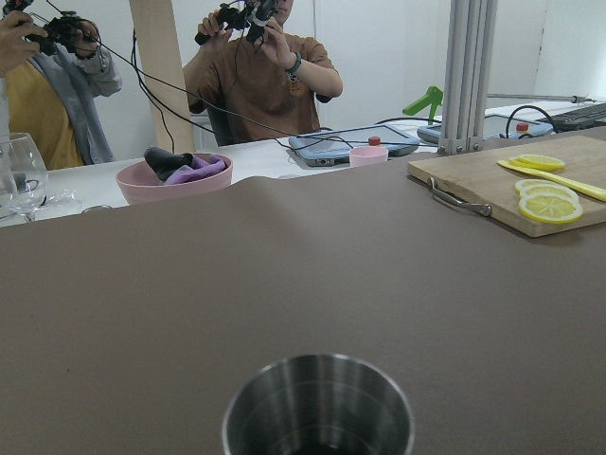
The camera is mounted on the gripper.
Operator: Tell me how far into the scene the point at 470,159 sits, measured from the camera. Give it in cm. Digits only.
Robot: 62.5
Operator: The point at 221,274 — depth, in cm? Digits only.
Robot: 40.9
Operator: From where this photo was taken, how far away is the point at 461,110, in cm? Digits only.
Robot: 67.7
